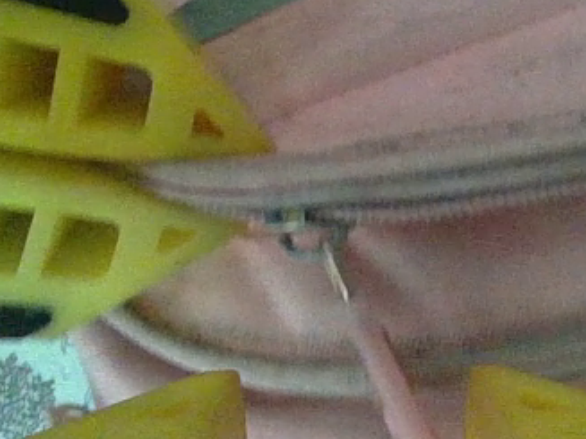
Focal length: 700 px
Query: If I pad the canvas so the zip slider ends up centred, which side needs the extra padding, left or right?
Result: right
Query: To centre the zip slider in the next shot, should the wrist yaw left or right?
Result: right
